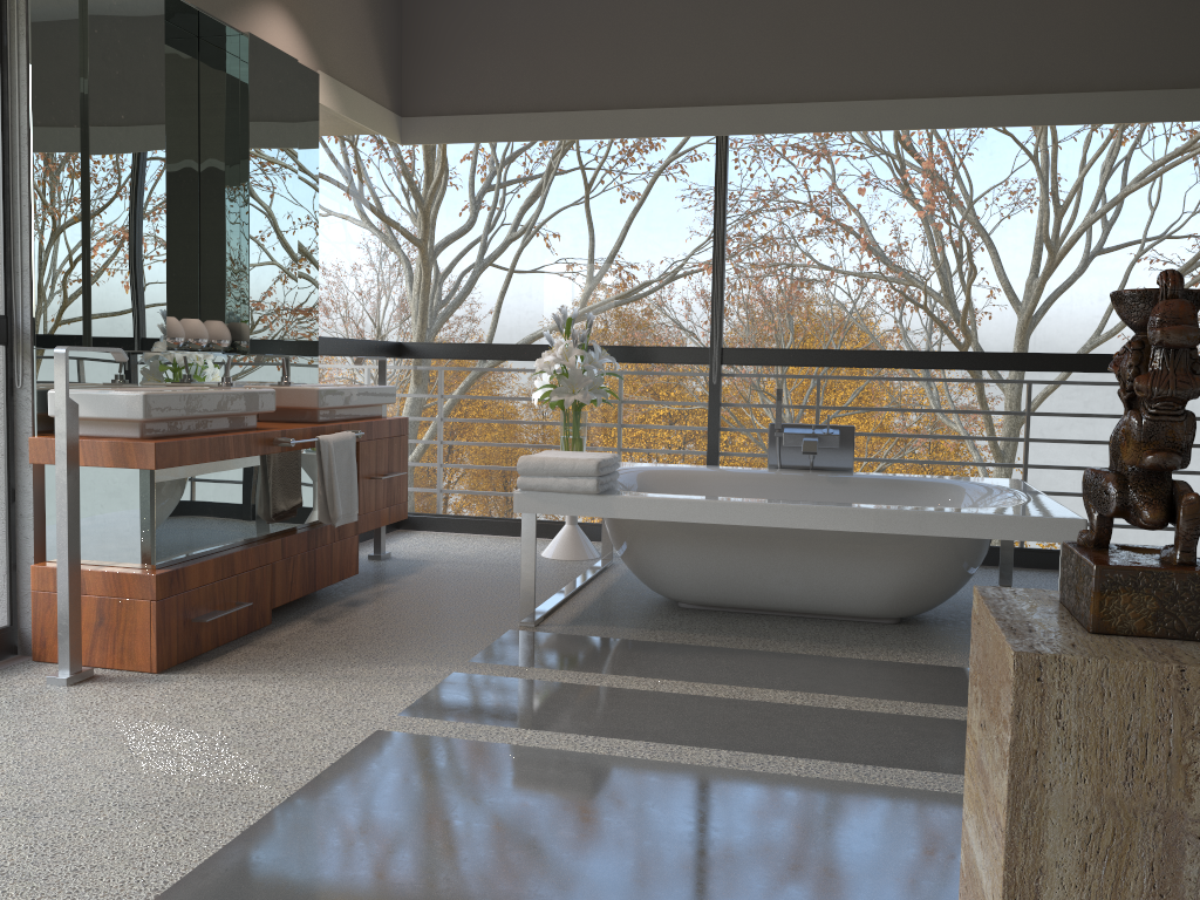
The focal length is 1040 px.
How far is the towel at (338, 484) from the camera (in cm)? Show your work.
Endpoints: (336, 432), (341, 525)
Real size ≈ 36.4 cm
Size in the image = √((341 − 336)² + (525 − 432)²) = 93 px
Distance = focal length × real size ÷ size in the image = 1040 × 36.4 ÷ 93 = 407.1 cm
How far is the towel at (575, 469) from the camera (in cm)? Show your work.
Endpoints: (517, 470), (618, 474)
Real size ≈ 38.0 cm
Size in the image = √((618 − 517)² + (474 − 470)²) = 101 px
Distance = focal length × real size ÷ size in the image = 1040 × 38.0 ÷ 101 = 391.3 cm
